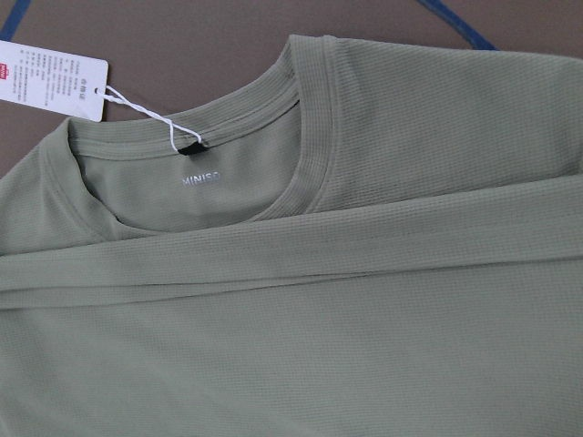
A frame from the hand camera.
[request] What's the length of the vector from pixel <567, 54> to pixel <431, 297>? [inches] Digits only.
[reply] 5.9
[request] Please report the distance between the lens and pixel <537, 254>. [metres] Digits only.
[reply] 0.234
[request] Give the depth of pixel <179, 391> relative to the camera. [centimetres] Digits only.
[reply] 30.1
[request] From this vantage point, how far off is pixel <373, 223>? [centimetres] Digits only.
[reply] 25.3
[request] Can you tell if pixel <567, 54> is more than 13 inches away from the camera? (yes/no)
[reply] No
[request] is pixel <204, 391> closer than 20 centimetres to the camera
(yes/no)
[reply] No
